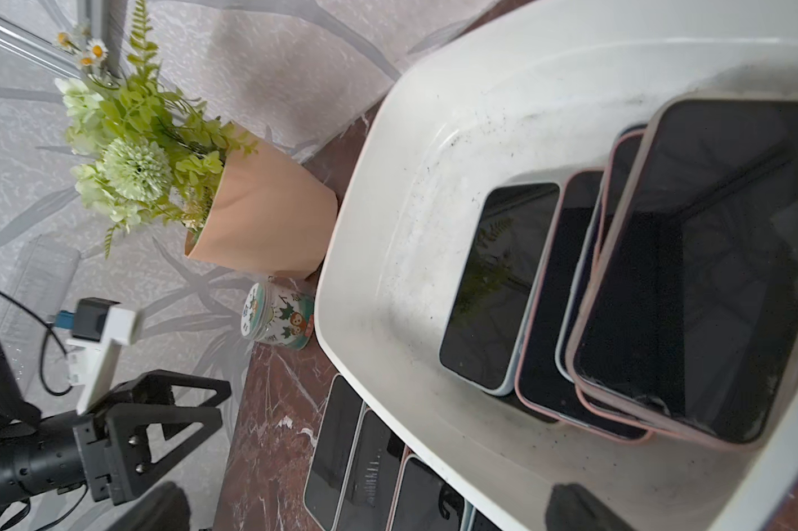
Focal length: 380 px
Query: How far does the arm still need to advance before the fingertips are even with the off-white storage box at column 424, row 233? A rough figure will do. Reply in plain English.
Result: Approximately 33 cm.
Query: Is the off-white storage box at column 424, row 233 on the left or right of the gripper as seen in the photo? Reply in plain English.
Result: Right, I think.
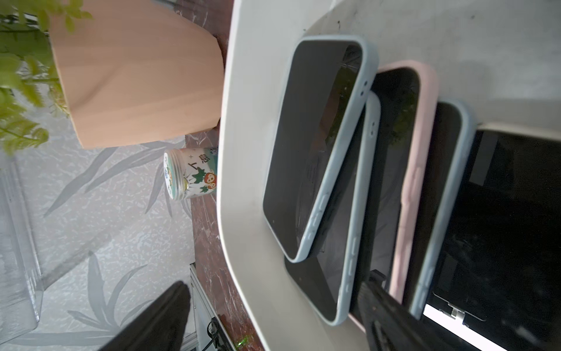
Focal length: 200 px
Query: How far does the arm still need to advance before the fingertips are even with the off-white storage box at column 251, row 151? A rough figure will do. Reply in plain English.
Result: Approximately 11 cm.
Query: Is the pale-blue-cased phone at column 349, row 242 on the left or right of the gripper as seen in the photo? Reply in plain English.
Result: Right, I think.
